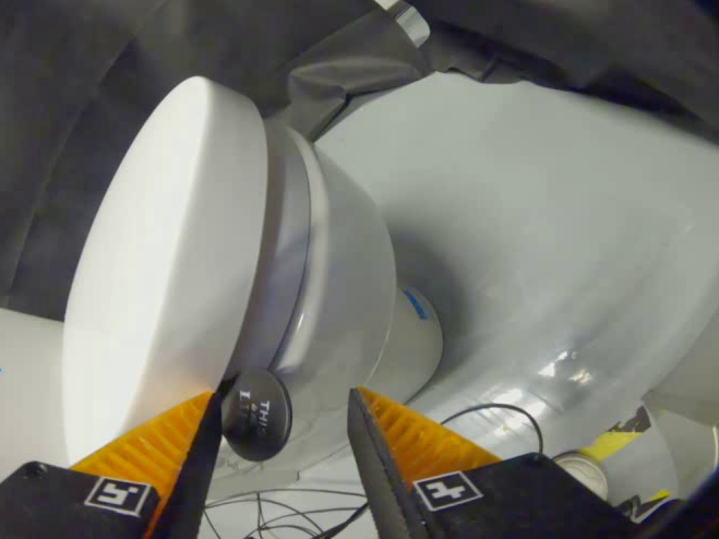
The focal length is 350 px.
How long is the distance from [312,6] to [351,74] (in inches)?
9.84

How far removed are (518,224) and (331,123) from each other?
2.021 ft

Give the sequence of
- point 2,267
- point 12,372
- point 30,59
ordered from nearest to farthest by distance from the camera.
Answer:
point 12,372
point 30,59
point 2,267

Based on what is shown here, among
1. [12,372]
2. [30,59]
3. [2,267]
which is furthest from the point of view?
[2,267]

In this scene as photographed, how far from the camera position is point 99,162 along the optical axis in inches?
28.72

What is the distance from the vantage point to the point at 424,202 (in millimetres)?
630

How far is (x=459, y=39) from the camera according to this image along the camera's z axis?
25.31 inches

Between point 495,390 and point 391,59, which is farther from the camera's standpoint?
point 391,59

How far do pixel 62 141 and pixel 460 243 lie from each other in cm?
98.9

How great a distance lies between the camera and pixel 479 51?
2.004 feet

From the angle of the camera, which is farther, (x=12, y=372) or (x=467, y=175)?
(x=467, y=175)

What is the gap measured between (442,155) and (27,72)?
1.025 metres

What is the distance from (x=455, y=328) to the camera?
518mm

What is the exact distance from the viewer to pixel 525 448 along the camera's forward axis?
0.374 meters

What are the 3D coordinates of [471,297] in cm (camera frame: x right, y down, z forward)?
(17.5, 4.9, 52.2)

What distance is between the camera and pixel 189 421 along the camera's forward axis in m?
0.114

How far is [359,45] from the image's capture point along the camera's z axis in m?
0.744

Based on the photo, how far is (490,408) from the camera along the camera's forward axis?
43.4 centimetres

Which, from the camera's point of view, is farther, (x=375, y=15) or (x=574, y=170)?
(x=375, y=15)

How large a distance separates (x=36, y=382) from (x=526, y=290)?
735 mm

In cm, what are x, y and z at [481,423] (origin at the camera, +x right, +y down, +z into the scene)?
(18.4, 24.5, 42.9)

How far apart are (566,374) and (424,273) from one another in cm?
30.3

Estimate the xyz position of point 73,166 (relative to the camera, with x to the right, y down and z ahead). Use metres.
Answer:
(-0.758, -0.325, 0.678)
